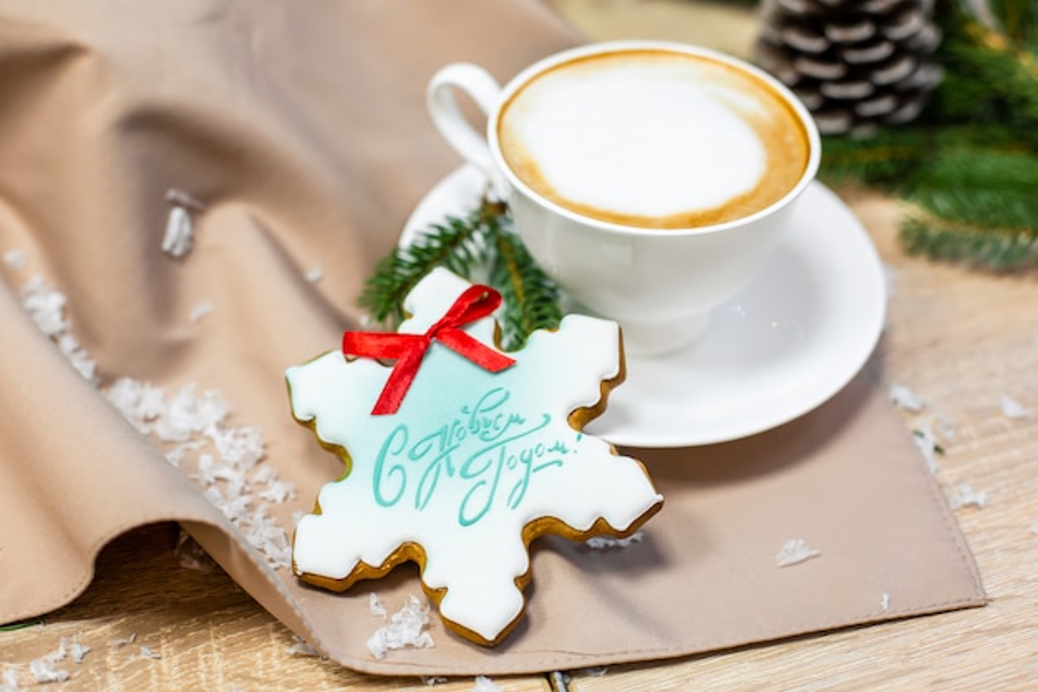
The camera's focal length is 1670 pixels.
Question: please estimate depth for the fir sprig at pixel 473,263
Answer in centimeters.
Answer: 52.4 centimeters.

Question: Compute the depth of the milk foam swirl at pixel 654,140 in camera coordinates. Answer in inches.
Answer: 19.1 inches.

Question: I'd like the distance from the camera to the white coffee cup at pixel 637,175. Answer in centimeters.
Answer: 47.5 centimeters.

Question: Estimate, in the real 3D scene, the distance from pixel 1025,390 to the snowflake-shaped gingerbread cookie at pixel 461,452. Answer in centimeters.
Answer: 18.6 centimeters.

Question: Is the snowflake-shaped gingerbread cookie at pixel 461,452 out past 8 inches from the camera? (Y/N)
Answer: Y.

